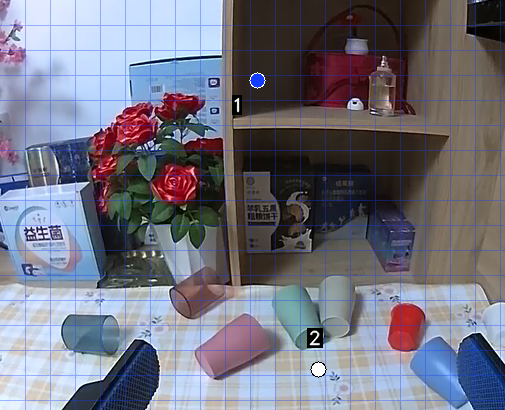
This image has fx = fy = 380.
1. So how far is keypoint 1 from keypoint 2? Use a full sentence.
The distance separating keypoint 1 and keypoint 2 is roughly 70.2 cm.
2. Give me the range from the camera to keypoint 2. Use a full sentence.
In camera coordinates, keypoint 2 has a depth of 55.4 cm.
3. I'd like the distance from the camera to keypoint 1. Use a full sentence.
From the lens, keypoint 1 is about 93.3 cm away.
